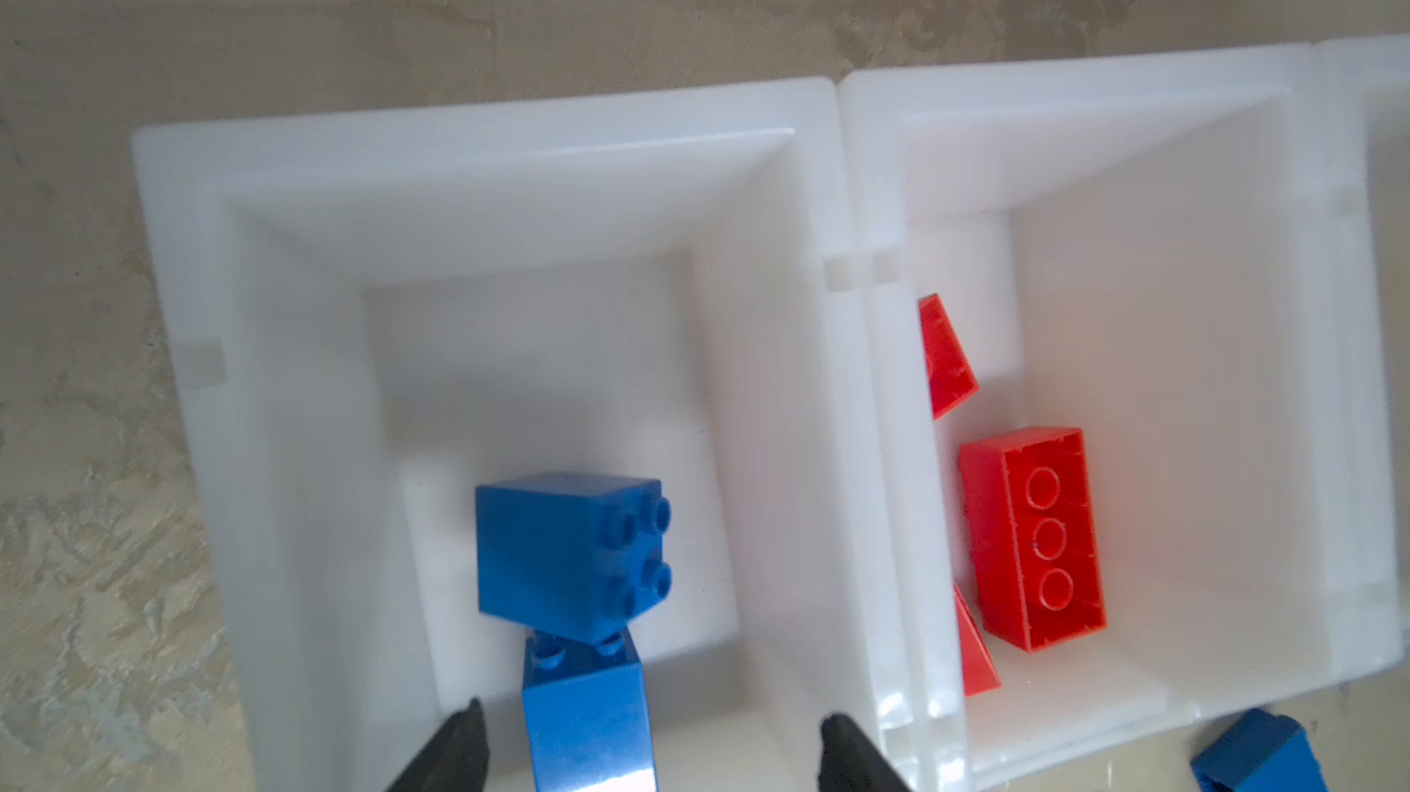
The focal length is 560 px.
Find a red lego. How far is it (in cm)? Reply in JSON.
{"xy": [1024, 474], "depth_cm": 18.2}
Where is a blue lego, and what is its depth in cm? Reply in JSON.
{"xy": [1257, 772], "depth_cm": 21.7}
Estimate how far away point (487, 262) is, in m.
0.155
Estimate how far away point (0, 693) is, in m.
0.153
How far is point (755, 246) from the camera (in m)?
0.131
